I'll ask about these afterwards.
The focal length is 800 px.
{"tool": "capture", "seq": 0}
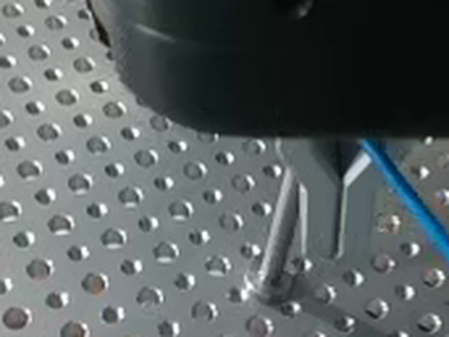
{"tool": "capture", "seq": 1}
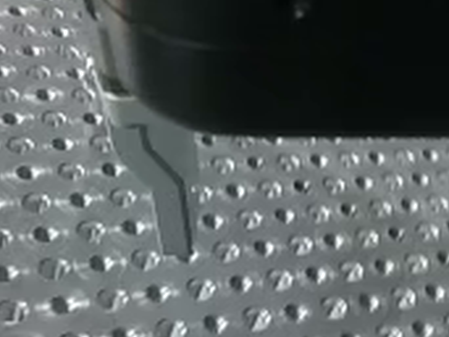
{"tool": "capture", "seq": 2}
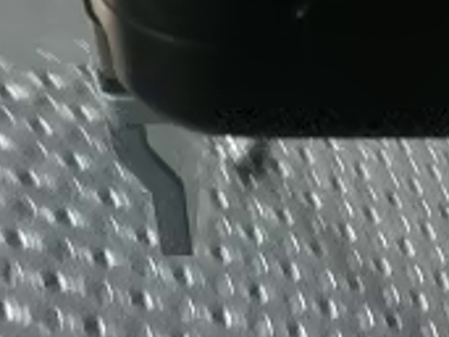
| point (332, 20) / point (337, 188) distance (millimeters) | 270 |
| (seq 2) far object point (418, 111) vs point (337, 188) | point (337, 188) |
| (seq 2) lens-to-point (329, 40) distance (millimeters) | 82 |
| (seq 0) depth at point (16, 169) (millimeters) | 315 |
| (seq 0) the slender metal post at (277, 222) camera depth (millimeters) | 261 |
